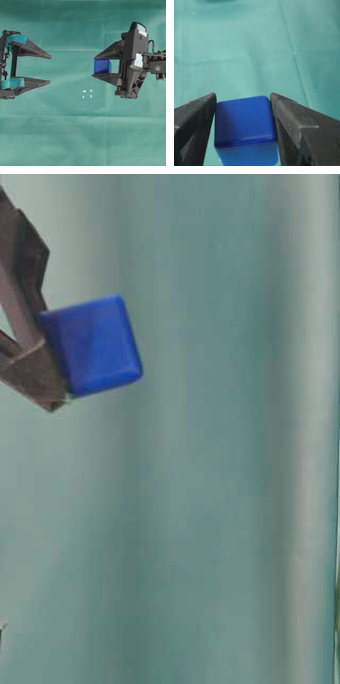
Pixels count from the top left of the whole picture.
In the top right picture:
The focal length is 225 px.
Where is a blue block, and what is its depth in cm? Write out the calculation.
Pixel: (246, 126)
Opposite edges: (214, 137), (275, 129)
Span in pixels = sqrt((275 - 214)^2 + (137 - 129)^2) = 62 px
Physical span ≈ 3.4 cm
Depth = focal length * physical span / span in pixels = 225 * 3.4 / 62 = 12.3 cm
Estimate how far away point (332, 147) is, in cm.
7.8
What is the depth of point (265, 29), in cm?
47.8
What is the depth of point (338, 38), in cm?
47.3
